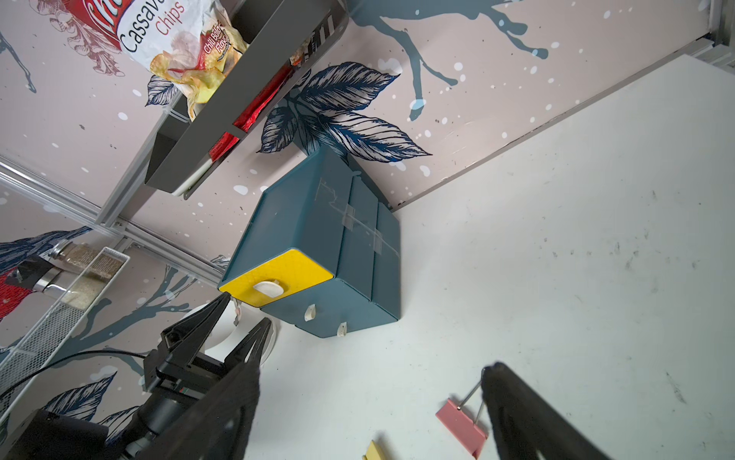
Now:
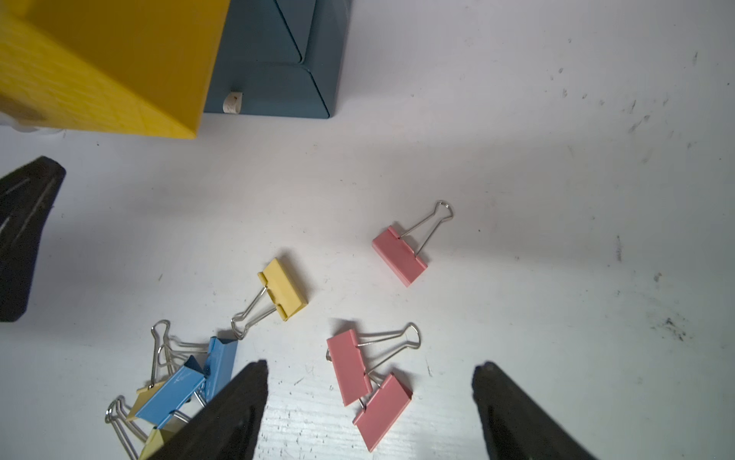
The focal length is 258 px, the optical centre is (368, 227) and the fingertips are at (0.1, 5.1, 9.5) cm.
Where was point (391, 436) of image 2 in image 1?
out of view
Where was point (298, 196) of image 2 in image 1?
[385, 383]
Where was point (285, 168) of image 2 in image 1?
[375, 363]
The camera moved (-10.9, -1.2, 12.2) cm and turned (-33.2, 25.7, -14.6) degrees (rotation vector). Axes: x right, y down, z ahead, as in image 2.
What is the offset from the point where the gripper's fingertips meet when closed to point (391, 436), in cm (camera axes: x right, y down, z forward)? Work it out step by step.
In image 1: out of view, so can't triangulate
Depth: about 22.5 cm
Right of the camera: about 1.9 cm
Down from the camera: about 17.0 cm
From the fingertips = (right, down, depth) - fingertips = (1.9, 17.0, 22.5) - (0.1, 5.1, 9.5) = (1.8, 11.9, 13.0) cm
Between the fingers? no
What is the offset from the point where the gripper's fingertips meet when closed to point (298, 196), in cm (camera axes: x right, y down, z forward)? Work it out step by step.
In image 1: (385, 383)
Lens distortion: small
Corrected for the turn = (385, 383) rotated by (33.2, -25.7, 14.6) degrees = (248, 207)
Disparity in x = 248 - 298 = -50 px
Pixels from centre = 248 - 368 = -120 px
Depth = (focal length * move right - pixels from centre * move ahead) / disparity = (258 * (-10.9) - (-120) * 12.2) / (-50) = (-2812.2 - (-1464)) / (-50) = -1348.2 / (-50) = 27.0 cm
Right of the camera: about -7.3 cm
Down from the camera: about -3.0 cm
From the fingertips = (right, down, depth) - fingertips = (-7.3, -3.0, 27.0) - (0.1, 5.1, 9.5) = (-7.4, -8.1, 17.5) cm
Between the fingers? no
